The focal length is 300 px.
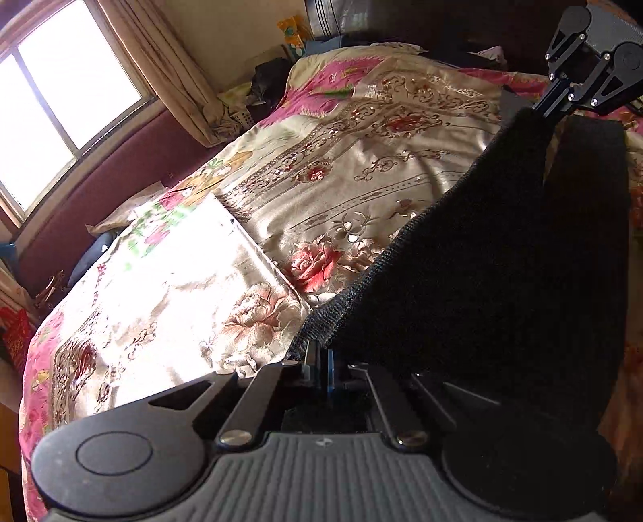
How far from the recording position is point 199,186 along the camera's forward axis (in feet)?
3.005

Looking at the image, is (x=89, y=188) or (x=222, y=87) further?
(x=222, y=87)

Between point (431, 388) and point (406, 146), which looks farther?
point (406, 146)

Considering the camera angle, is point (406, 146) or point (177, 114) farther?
point (177, 114)

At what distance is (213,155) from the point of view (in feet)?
5.822

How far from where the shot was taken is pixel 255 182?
2.384 feet

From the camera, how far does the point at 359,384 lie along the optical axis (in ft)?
0.323

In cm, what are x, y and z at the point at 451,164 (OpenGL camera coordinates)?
(24.0, 18.2, -50.0)

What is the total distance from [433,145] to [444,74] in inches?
12.77

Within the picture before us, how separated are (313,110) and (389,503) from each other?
1.006 meters

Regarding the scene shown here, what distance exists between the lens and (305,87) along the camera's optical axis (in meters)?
1.049

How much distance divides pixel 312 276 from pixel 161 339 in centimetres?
28.5

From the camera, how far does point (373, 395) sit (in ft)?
0.268

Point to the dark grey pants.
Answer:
(503, 273)

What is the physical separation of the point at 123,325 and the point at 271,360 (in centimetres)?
38.9

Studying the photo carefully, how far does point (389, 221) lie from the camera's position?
17.50 inches

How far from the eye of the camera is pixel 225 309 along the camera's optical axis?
44.0cm

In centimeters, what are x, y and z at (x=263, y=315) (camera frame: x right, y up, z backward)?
(-7.9, -7.4, -40.3)
